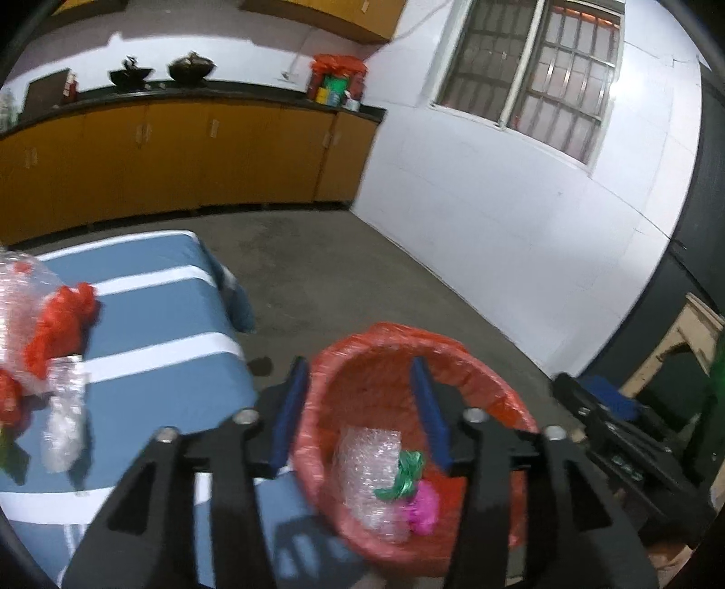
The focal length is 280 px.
Could you figure out which of the point at (235, 357) and the point at (528, 225) is farther away?
A: the point at (235, 357) B: the point at (528, 225)
Answer:
B
How far is the point at (239, 230) located from the point at (235, 357)?
A: 97 centimeters B: 138 centimeters C: 280 centimeters D: 197 centimeters
Answer:
B
Which lies at a shorter distance from the camera: the point at (313, 303) or the point at (239, 230)?
A: the point at (239, 230) B: the point at (313, 303)
Answer:
B
Next: depth of the point at (402, 160) minus depth of the point at (479, 266).
A: 12 centimeters B: 5 centimeters C: 25 centimeters
Answer:
C
So how far away from us is the point at (425, 120) in this picture?
A: 146 centimeters B: 223 centimeters
Answer:
A
